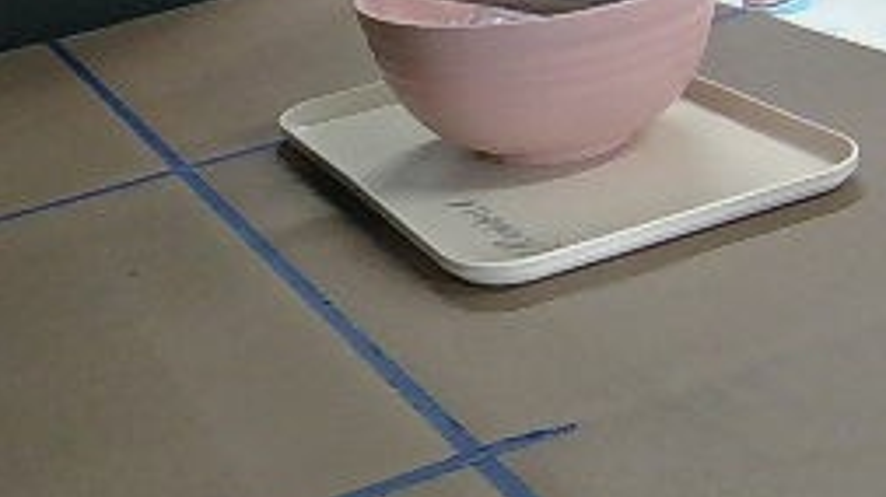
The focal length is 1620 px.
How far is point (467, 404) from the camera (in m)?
0.647
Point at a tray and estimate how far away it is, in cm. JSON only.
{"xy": [719, 159], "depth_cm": 83.5}
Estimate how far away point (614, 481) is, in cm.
57.7
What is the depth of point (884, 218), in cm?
74.0
